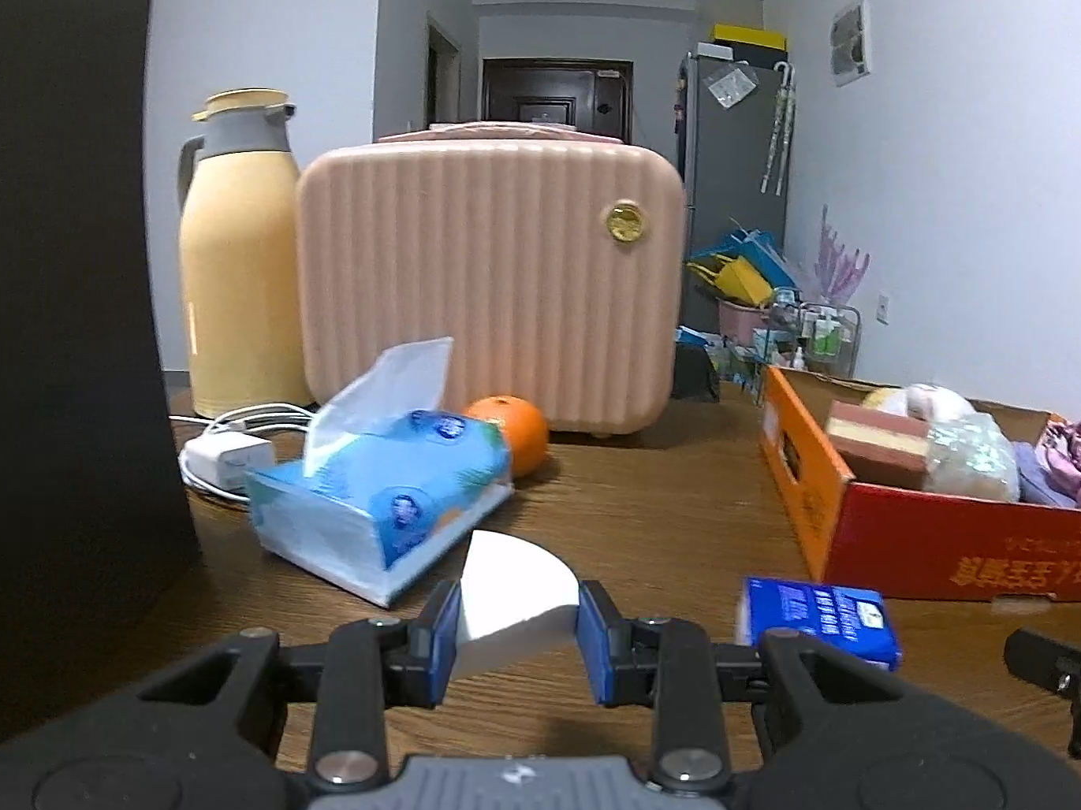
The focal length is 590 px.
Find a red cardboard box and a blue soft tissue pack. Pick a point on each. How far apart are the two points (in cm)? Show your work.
Red cardboard box: at (907, 544), depth ~ 26.9 cm
Blue soft tissue pack: at (386, 488), depth ~ 28.4 cm
Difference in the image plane ~ 27.9 cm
Depth difference = 28.4 - 26.9 = 1.5 cm
Distance = sqrt(difference in the image plane**2 + depth difference**2) = sqrt(27.9**2 + 1.5**2) = 27.9 cm
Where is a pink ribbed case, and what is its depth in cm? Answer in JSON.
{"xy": [474, 232], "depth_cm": 41.5}
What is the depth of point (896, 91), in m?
1.36
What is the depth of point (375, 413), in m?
0.32
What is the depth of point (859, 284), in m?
1.83
